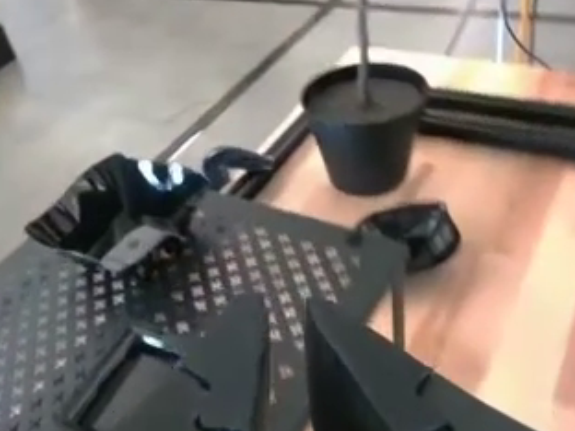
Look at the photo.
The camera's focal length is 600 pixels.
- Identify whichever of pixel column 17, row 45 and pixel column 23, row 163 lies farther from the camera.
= pixel column 17, row 45
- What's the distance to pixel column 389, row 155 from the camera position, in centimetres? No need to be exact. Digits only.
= 58
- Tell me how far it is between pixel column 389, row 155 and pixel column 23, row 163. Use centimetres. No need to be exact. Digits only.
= 214
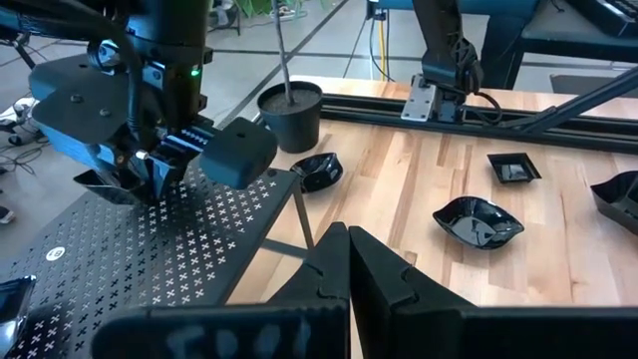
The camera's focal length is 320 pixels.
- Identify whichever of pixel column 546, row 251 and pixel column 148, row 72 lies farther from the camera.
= pixel column 546, row 251
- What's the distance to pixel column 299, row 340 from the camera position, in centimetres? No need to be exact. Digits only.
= 4
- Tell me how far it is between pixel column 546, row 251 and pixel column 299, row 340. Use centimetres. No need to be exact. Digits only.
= 48
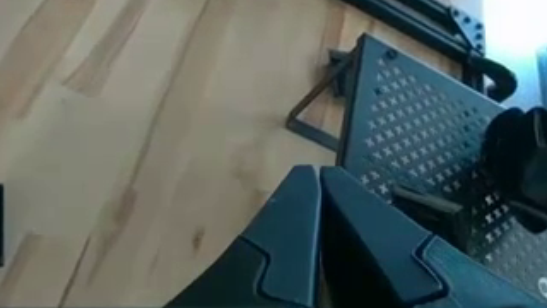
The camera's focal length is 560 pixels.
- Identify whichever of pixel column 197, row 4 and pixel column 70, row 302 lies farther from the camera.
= pixel column 197, row 4
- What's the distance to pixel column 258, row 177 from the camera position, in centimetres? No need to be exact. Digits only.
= 54
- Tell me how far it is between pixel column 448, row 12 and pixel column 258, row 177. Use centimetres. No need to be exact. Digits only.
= 40
